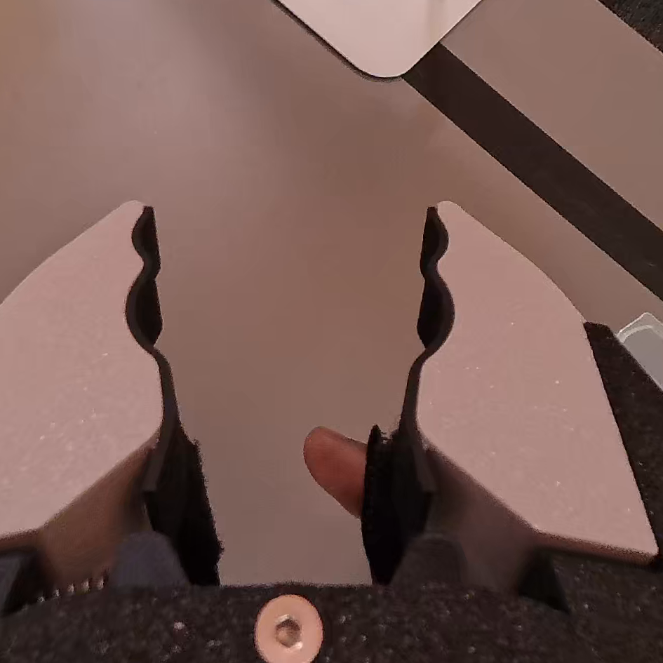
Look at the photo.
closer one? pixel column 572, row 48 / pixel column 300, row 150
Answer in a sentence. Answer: In this photo, of pixel column 572, row 48 and pixel column 300, row 150, the one closer to the camera is pixel column 300, row 150.
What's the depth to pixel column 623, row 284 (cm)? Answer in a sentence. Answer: Looking through the camera, pixel column 623, row 284 is about 39.3cm away.
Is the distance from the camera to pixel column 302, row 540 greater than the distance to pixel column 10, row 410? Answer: Yes
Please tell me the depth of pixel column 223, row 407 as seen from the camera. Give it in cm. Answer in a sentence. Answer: Looking through the camera, pixel column 223, row 407 is about 31.2cm away.
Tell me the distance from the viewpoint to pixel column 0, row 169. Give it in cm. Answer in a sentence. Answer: In camera coordinates, pixel column 0, row 169 has a depth of 30.0cm.
